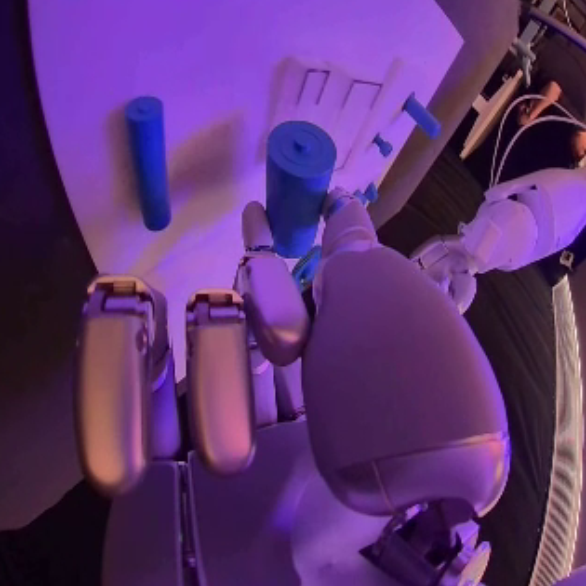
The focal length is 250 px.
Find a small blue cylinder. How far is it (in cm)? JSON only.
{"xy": [144, 114], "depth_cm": 7.1}
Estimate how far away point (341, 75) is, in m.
0.127
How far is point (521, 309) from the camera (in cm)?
155.8
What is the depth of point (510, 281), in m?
1.629
